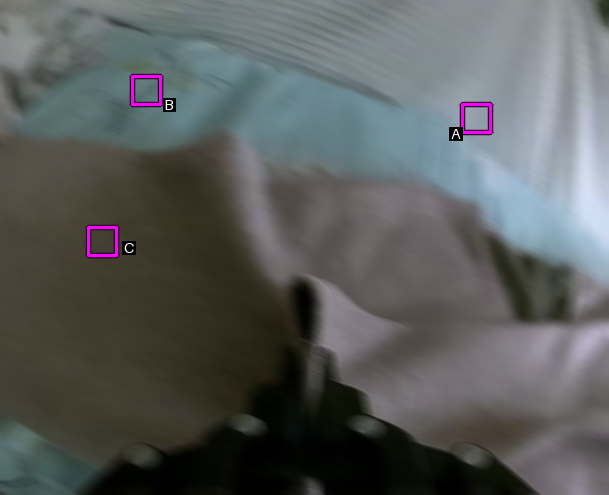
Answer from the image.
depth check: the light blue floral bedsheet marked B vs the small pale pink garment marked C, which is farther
light blue floral bedsheet

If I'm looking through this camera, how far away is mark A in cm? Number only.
34.3

